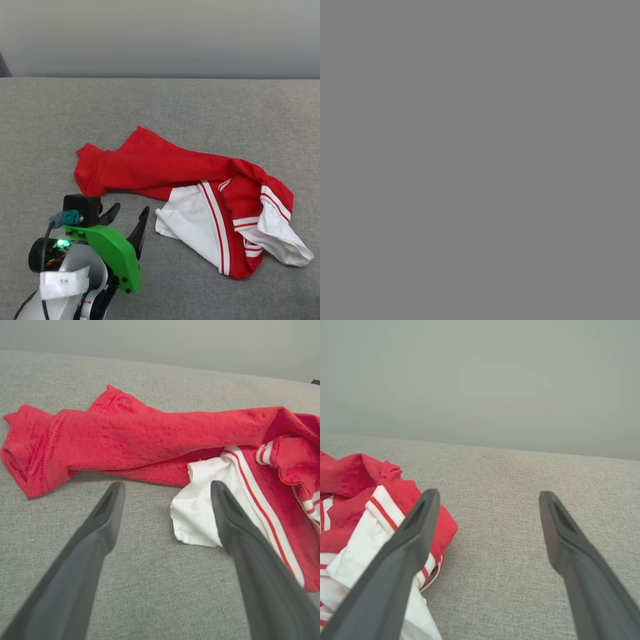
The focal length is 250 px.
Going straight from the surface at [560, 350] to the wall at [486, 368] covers 16.5 centimetres.
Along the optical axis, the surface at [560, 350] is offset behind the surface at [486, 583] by 29.9 centimetres.
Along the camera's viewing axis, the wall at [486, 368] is 57.0 centimetres out.
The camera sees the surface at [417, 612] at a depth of 14.7 centimetres.
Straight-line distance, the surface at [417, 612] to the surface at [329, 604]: 6.0 centimetres.
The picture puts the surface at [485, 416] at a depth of 63.5 centimetres.
